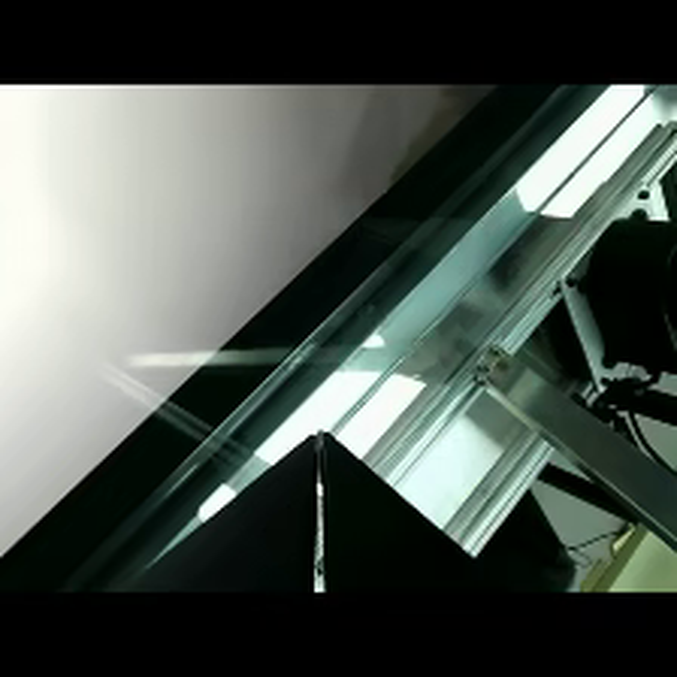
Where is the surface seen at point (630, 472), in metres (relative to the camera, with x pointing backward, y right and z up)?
(-0.482, 0.209, -0.082)

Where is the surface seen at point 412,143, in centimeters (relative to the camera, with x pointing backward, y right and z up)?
(-52.8, 7.1, 15.1)

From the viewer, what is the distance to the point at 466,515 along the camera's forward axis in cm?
64.4

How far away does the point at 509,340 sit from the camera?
609mm

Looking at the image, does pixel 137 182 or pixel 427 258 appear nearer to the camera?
pixel 137 182

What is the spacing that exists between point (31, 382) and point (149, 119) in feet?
0.515

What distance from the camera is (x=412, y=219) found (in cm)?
55.3

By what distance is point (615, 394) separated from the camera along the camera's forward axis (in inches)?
27.87

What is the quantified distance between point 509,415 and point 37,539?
1.344 ft

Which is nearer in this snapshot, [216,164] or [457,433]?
[216,164]

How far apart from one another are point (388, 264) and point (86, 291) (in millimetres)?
243

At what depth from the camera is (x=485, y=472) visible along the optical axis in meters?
0.650

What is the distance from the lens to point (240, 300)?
467 millimetres

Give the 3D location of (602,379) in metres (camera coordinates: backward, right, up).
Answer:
(-0.708, 0.280, -0.028)

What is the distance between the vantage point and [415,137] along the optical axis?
0.529 m

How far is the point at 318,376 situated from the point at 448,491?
0.182 metres

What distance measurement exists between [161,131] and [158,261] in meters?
0.073

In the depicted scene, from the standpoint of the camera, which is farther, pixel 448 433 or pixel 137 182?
pixel 448 433

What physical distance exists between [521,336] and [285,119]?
287 mm

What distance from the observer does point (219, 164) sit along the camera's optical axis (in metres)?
0.431

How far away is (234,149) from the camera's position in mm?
434
